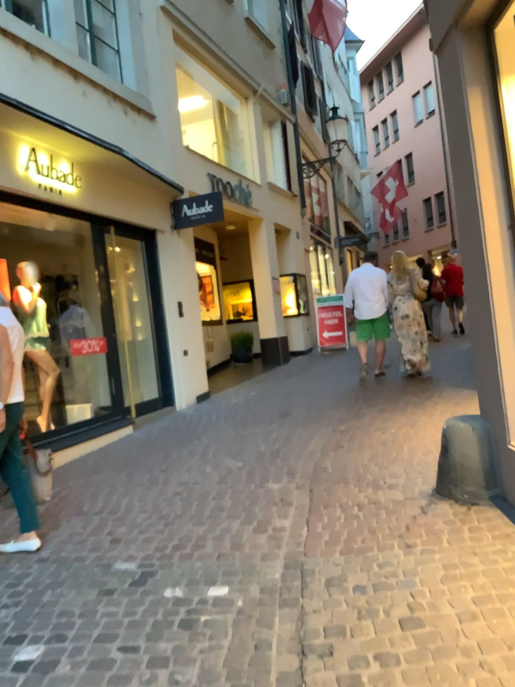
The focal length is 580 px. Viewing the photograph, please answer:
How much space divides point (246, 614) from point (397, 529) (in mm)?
1049

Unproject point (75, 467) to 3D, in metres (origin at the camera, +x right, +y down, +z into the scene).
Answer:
(-1.57, 1.13, 4.99)

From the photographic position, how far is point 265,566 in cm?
289

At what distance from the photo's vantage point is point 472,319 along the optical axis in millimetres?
3391

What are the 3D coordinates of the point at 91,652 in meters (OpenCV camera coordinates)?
(-0.65, 1.24, 2.26)

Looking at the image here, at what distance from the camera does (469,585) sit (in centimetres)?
247

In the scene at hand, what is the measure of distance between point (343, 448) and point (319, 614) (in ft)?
8.14

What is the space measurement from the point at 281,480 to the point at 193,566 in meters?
1.35

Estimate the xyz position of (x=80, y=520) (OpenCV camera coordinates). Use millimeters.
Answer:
(-1136, 1192, 3727)

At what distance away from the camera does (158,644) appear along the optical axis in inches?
90.3

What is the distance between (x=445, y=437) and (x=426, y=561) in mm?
934

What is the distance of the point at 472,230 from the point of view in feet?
10.5

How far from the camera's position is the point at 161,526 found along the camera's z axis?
352 centimetres

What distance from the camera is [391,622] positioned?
2273mm

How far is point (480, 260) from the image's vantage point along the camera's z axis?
3.24 metres

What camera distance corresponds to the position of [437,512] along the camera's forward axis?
3248mm
